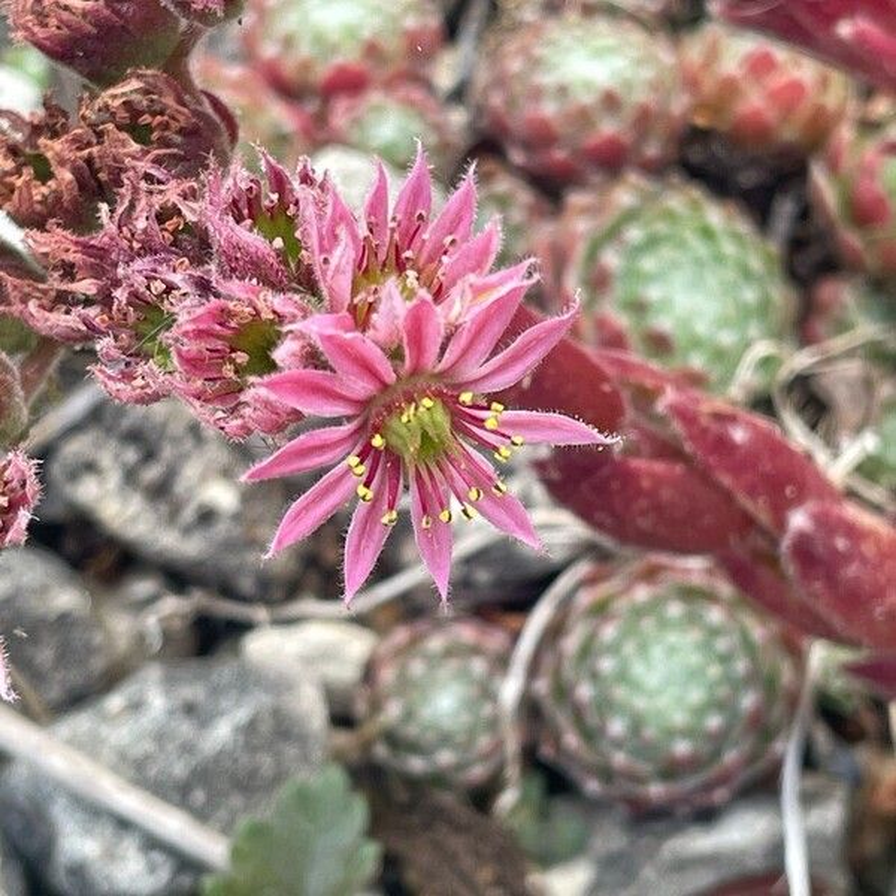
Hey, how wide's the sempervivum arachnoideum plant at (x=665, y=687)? 1.9 cm.
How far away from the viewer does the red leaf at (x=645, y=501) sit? 12.9 cm.
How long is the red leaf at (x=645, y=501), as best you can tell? 1.4 cm.
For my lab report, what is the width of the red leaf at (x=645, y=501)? 0.6 cm.
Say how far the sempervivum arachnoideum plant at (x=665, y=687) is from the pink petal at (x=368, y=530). 6.0 cm.
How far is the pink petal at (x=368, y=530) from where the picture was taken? 10.4 cm.
